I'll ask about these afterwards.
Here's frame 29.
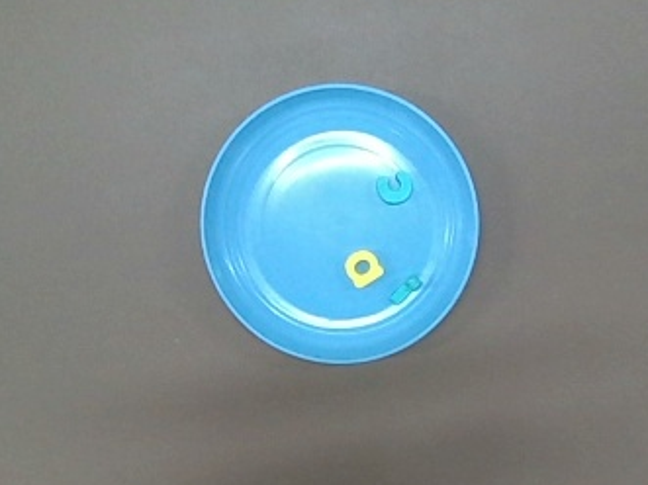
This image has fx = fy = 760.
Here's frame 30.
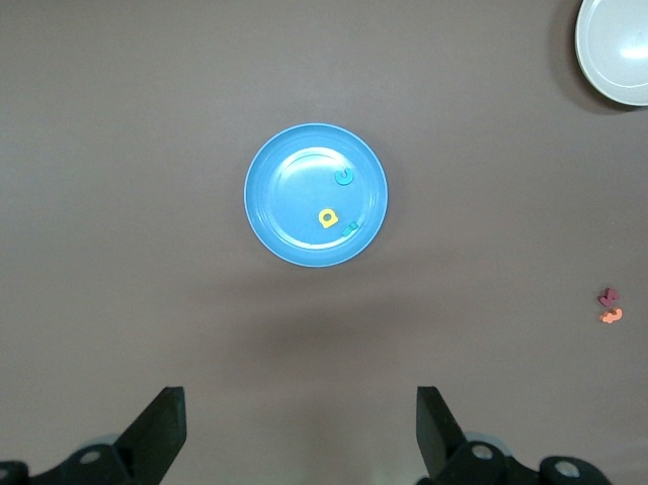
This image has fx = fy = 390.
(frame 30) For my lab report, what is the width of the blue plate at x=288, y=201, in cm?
~19.9 centimeters
